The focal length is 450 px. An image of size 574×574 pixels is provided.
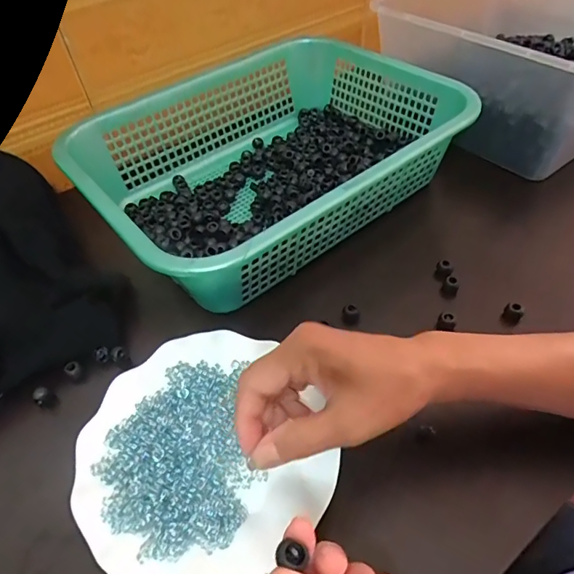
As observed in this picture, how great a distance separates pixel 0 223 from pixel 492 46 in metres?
0.504

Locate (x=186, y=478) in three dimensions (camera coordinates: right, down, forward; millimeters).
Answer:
(-71, 135, 315)

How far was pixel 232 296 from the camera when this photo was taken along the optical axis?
0.405 m

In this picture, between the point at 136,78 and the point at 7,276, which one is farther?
the point at 136,78

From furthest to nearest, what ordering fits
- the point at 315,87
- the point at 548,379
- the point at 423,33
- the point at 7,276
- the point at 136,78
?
the point at 315,87 → the point at 136,78 → the point at 423,33 → the point at 7,276 → the point at 548,379

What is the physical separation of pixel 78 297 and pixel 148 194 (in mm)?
184

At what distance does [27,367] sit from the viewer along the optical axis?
1.275 feet

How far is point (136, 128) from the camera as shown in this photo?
0.526m

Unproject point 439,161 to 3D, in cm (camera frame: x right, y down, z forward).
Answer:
(16.7, -13.8, 49.1)

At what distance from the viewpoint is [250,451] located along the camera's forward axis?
26.6 cm

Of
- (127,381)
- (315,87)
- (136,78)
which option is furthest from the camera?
(315,87)

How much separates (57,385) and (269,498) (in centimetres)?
21.2

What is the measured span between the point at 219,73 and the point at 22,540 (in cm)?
51.3

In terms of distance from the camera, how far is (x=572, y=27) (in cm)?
76.4

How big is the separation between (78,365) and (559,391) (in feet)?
1.212

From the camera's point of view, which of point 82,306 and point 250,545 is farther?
point 82,306

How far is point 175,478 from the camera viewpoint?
314 millimetres

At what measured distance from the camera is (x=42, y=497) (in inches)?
13.11

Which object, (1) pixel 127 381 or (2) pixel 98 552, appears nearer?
(2) pixel 98 552

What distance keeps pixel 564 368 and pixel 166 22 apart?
550 mm

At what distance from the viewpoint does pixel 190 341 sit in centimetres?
38.2

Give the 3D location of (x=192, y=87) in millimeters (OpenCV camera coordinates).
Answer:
(-114, -241, 541)

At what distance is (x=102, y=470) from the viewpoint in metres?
0.316
